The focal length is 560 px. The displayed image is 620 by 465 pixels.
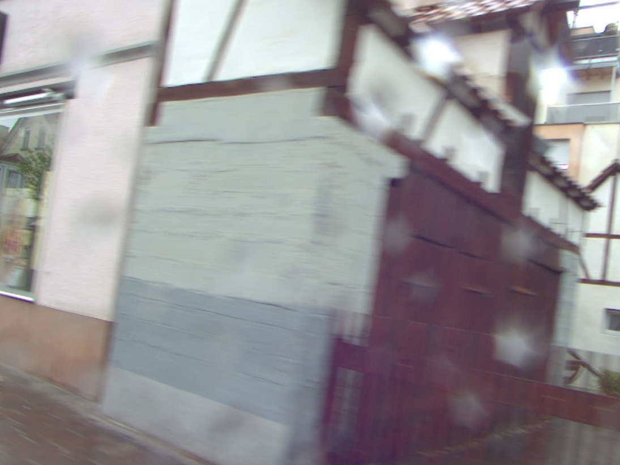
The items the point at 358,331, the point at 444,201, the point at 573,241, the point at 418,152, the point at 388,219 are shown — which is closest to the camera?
the point at 358,331

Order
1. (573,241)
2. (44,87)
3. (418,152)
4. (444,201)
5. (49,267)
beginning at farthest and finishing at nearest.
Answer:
(573,241) > (44,87) > (49,267) > (444,201) > (418,152)

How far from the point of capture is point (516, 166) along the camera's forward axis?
6968mm

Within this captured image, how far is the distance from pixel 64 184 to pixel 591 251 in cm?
1269

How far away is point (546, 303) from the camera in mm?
7951

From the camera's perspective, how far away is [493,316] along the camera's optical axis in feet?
21.4

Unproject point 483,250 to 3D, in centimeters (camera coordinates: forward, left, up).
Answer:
(621, -199, -20)

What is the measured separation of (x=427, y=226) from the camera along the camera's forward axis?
5.25 meters

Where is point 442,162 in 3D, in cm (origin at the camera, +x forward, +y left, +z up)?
(529, -127, 64)

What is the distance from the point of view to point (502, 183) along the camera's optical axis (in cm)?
654

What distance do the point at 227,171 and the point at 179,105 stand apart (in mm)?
932

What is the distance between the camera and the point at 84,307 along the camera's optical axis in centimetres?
604

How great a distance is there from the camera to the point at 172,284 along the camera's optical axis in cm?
489

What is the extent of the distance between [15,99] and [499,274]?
21.7 ft

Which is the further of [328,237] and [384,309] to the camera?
[384,309]

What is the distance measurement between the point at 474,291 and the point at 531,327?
2122mm

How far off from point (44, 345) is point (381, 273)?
12.9 ft

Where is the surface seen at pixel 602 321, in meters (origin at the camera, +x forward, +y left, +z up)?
(13.69, -7.62, -2.19)

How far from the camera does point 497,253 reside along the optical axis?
6.50 metres

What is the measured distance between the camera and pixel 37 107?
733cm

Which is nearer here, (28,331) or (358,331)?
(358,331)

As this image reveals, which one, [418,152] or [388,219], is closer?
[388,219]

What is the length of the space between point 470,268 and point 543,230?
2.26 meters
